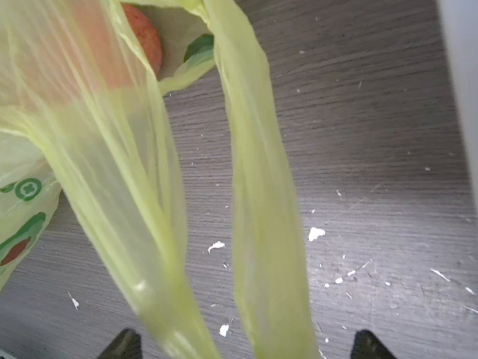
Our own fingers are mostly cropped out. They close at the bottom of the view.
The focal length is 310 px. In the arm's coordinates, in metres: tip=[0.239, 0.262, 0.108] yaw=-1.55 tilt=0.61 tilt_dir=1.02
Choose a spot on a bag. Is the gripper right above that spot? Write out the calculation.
Bag: pixel (47, 74)
Where the gripper would land: (340, 243)
Error right in the image ~ -0.073 m
Error up in the image ~ 0.079 m
Image right, in the arm's axes = (cos(yaw), sin(yaw)) = (cos(-1.55), sin(-1.55)) = (0.021, -1.000)
Image up, in the arm's axes = (-sin(yaw), cos(yaw)) = (1.000, 0.021)
Move = error right * image right + error up * image up = -0.073 * (0.021, -1.000) + 0.079 * (1.000, 0.021) = (0.077, 0.075) m
Target = tip + move = (0.239, 0.262) + (0.077, 0.075) = (0.316, 0.337) m
Length of the move = sqrt(0.077**2 + 0.075**2) = 0.107 m
Lined up (within 0.02 m)? 0.107 >= 0.02, so no
